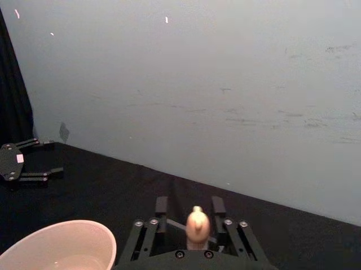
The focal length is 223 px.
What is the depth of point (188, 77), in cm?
46.8
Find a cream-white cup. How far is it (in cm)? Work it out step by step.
Pixel: (56, 247)
Edges: (13, 245), (116, 245)
Apparent span = 116 - 13 = 103 px
True span ≈ 12.2 cm
Depth = focal length · true span / apparent span = 223 · 12.2 / 103 = 26.4 cm
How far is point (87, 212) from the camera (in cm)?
42.9
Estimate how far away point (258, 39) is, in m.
0.376
